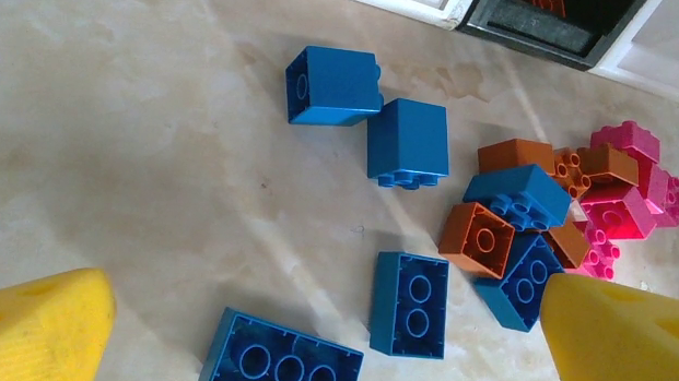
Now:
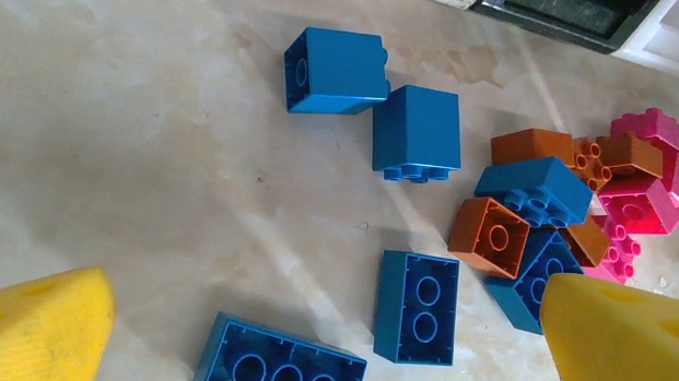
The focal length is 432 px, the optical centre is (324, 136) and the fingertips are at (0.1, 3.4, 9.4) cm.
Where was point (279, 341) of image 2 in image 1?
[282, 333]
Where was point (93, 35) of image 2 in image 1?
[112, 52]
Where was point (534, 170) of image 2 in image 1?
[517, 177]
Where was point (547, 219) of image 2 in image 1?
[530, 223]
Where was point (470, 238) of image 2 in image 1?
[459, 240]
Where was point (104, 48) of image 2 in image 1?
[122, 64]
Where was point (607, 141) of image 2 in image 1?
[587, 152]
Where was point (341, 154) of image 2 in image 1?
[338, 162]
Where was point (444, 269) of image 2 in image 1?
[435, 268]
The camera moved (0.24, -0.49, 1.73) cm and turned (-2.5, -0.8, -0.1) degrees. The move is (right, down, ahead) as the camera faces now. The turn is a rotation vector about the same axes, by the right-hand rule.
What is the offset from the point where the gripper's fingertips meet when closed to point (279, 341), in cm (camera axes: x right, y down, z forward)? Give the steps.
Match in image 1: (282, 333)
Lens distortion: small
With the camera's turn undone = (282, 333) rotated by (2.5, 0.8, 0.1) degrees = (288, 310)
Disparity in y = 310 − 341 = -31 px
Pixels from centre = 310 − 136 = 174 px
Depth = (focal length × move down − pixels from centre × move ahead) ÷ disparity = (432 × (-0.49) − 174 × 1.73) ÷ (-31) = (-211.68 − 301.02) ÷ (-31) = -512.7 ÷ (-31) = 16.5 cm
Right of the camera = (x − centre x) × depth ÷ focal length = (279 − 324) × 16.5 ÷ 432 = -1.7 cm
Down from the camera = (y − centre y) × depth ÷ focal length = (341 − 136) × 16.5 ÷ 432 = 7.8 cm
From the fingertips = (right, down, depth) − fingertips = (-1.7, 7.8, 16.5) − (0.1, 3.4, 9.4) = (-1.8, 4.4, 7.1) cm
If I closed now, would that point be between the fingertips? no
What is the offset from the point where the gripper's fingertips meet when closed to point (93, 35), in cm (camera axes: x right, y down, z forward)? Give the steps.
Match in image 1: (112, 52)
Lens distortion: small
With the camera's turn undone = (112, 52) rotated by (2.5, 0.8, 0.1) degrees = (118, 33)
Disparity in x = 118 − 93 = 25 px
Pixels from centre = 118 − 324 = -206 px
Depth = (focal length × move right − pixels from centre × move ahead) ÷ disparity = (432 × 0.24 − (-206) × 1.73) ÷ 25 = (103.68 − (-356.38)) ÷ 25 = 460.06 ÷ 25 = 18.4 cm
Right of the camera = (x − centre x) × depth ÷ focal length = (93 − 324) × 18.4 ÷ 432 = -9.8 cm
Down from the camera = (y − centre y) × depth ÷ focal length = (35 − 136) × 18.4 ÷ 432 = -4.3 cm
From the fingertips = (right, down, depth) − fingertips = (-9.8, -4.3, 18.4) − (0.1, 3.4, 9.4) = (-9.9, -7.7, 9.0) cm
If I closed now, would that point be between the fingertips? no
